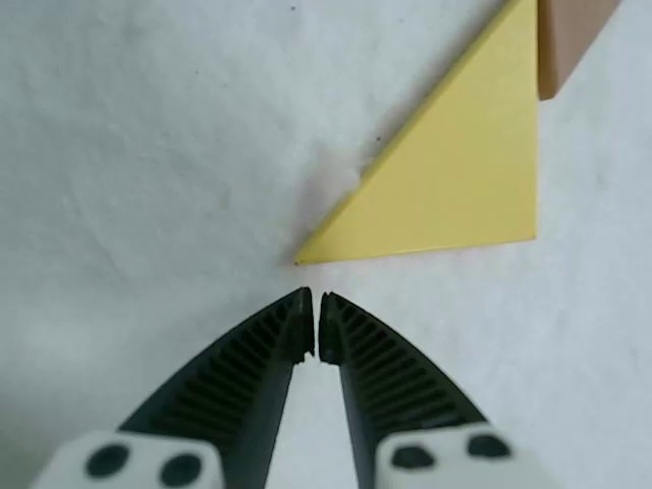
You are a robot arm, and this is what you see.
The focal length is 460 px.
Input: is the camera less than 20 centimetres away from the point at (x=172, y=133)
Output: yes
Input: Find the depth of the yellow triangle located at (x=458, y=184).
Output: about 13.5 centimetres
Input: Estimate the distance between the camera and the point at (x=510, y=109).
Output: about 13.4 centimetres
Input: The point at (x=323, y=223) from the yellow triangle located at (x=458, y=184), distance?
Output: about 4.1 centimetres
Input: Which is nearest the camera out of the point at (x=122, y=69) and the point at (x=629, y=166)?
Output: the point at (x=122, y=69)
Input: Say how far the point at (x=512, y=173) is from the point at (x=629, y=166).
Output: about 4.6 centimetres
Input: the depth at the point at (x=512, y=173)?
Output: about 13.7 centimetres
